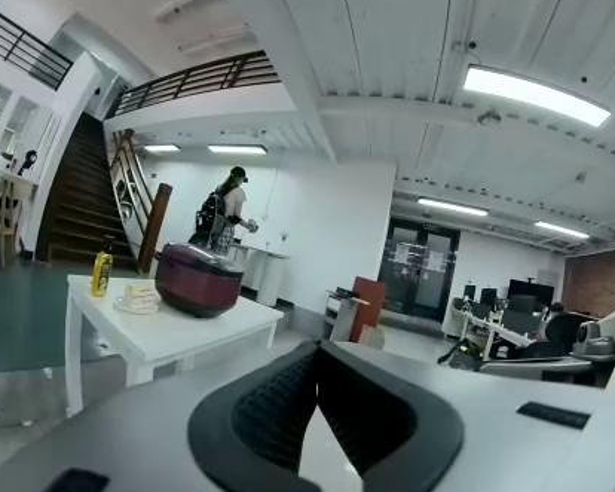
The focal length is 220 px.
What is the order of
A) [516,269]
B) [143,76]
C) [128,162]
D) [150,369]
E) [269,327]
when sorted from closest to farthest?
1. [150,369]
2. [269,327]
3. [128,162]
4. [516,269]
5. [143,76]

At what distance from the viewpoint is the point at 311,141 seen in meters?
3.31

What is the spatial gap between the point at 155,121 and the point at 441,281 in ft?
23.14

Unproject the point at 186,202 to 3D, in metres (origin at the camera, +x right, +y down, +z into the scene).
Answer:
(-2.515, -0.870, 4.288)

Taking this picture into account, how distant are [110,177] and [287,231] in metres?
3.47

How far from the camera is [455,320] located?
477.4 cm

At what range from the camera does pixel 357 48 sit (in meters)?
1.47

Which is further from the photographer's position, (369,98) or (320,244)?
(320,244)

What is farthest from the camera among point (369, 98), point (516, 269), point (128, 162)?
point (516, 269)

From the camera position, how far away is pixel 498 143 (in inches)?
78.23

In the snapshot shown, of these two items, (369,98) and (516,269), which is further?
(516,269)

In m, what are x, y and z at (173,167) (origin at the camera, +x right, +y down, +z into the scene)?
(-3.132, -1.793, 4.588)

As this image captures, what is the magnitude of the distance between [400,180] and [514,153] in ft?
6.50

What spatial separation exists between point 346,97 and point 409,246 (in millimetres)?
4314

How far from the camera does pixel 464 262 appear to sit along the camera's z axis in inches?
194.51

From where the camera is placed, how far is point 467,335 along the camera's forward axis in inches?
147.50

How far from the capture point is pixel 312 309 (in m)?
3.28

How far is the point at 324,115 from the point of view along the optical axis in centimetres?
239.1

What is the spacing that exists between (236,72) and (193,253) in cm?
350.6

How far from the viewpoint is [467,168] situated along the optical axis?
273.9 centimetres

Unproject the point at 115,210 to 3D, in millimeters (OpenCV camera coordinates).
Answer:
(-3119, -533, 2974)

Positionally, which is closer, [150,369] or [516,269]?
[150,369]

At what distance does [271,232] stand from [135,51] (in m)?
6.70
